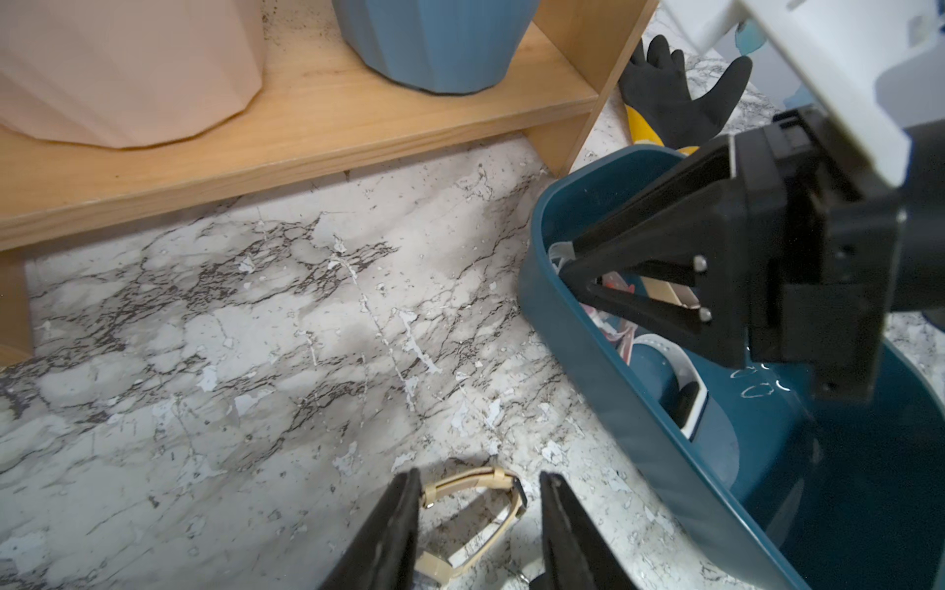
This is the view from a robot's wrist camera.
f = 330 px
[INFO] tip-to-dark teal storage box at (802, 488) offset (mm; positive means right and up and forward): (212, -111, 77)
